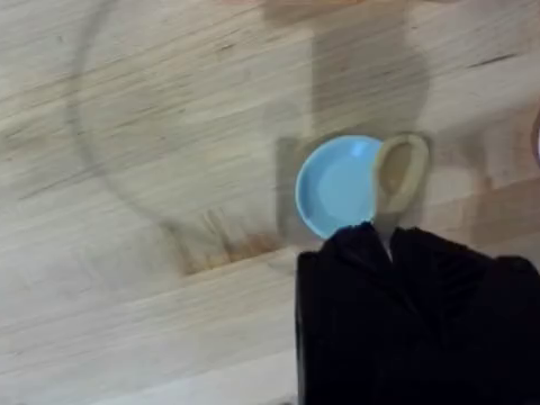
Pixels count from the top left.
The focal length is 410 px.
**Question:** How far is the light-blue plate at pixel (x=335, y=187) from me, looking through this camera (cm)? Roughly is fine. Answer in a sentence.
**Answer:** The camera sees the light-blue plate at pixel (x=335, y=187) at a depth of 29cm.

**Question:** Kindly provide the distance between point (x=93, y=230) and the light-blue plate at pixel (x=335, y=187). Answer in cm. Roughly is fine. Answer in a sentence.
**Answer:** distance from point (x=93, y=230) to the light-blue plate at pixel (x=335, y=187) is roughly 18cm

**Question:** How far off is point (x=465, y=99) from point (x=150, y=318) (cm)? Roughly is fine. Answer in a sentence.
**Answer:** Going straight from point (x=150, y=318) to point (x=465, y=99) covers 29cm.

